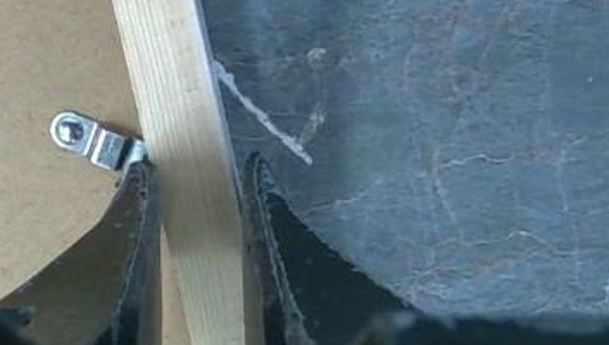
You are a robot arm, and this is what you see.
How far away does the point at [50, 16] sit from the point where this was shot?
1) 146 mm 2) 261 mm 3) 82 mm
1) 146 mm
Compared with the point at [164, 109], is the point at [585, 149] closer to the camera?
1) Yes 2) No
2) No
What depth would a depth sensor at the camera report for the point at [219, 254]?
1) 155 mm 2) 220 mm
1) 155 mm
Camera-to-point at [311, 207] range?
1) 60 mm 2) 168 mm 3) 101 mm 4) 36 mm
2) 168 mm
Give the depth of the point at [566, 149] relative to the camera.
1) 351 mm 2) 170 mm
2) 170 mm
